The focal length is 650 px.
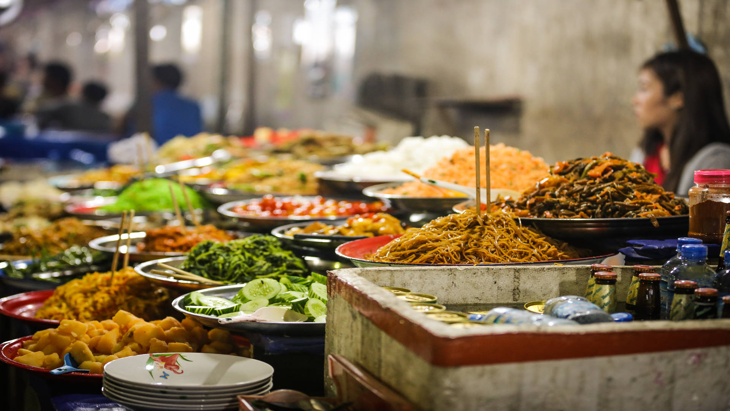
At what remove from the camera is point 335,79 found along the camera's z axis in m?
13.3

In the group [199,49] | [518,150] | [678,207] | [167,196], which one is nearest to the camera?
[678,207]

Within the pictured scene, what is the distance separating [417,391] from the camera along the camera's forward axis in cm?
127

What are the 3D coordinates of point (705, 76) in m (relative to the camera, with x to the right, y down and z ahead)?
(2.36, -0.89, 4.46)

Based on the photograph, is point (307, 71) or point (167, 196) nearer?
point (167, 196)

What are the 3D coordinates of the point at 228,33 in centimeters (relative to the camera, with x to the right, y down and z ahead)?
(-308, -388, 1457)

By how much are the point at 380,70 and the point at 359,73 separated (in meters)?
0.86

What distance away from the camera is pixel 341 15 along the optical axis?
12922 millimetres

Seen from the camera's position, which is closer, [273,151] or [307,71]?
[273,151]

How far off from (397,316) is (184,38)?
18.7 m

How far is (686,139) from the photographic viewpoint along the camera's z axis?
4504mm

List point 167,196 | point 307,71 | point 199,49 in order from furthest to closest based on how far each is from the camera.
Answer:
1. point 199,49
2. point 307,71
3. point 167,196

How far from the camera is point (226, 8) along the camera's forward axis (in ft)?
47.1

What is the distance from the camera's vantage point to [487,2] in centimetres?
808

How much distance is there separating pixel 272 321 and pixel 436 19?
837 cm

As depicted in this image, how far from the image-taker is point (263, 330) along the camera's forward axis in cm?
187

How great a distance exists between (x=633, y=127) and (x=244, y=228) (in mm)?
3913

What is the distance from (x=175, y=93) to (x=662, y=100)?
851cm

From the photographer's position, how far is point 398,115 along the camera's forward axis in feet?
34.7

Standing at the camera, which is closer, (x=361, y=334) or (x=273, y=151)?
(x=361, y=334)

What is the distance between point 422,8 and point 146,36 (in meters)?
4.21

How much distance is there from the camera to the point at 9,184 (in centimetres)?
707

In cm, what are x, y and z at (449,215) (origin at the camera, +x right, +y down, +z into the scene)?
(30, 4, 228)
